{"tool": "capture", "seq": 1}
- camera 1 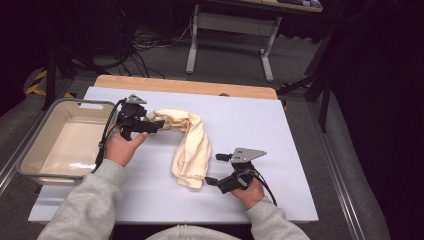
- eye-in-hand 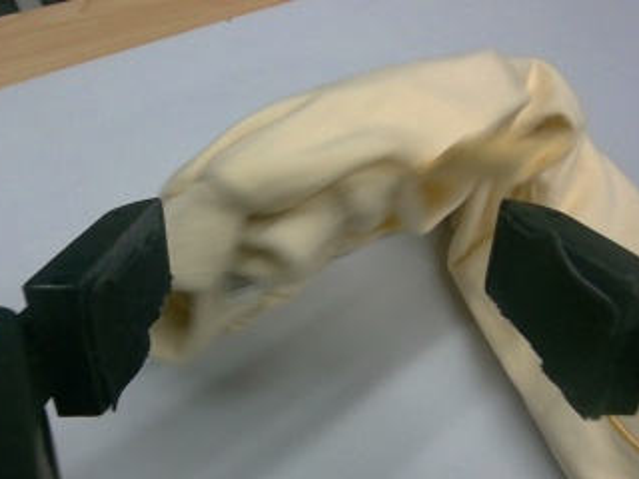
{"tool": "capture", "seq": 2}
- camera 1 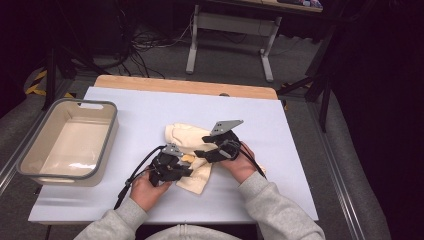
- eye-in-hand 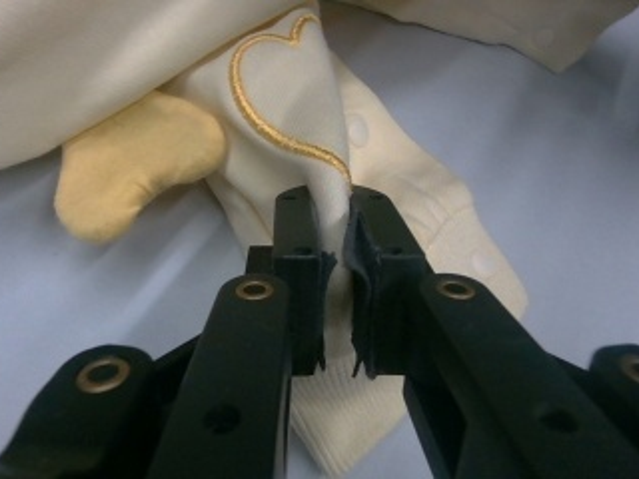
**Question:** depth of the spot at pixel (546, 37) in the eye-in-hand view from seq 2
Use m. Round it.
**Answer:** 0.22

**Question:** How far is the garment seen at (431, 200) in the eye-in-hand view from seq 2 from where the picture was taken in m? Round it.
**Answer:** 0.15

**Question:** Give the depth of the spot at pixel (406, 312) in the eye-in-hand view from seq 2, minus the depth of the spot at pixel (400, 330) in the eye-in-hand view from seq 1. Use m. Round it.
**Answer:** -0.13

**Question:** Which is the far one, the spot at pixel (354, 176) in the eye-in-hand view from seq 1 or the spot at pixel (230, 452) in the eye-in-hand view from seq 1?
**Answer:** spot at pixel (230, 452) in the eye-in-hand view from seq 1

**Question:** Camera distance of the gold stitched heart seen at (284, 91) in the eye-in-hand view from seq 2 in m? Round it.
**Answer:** 0.10

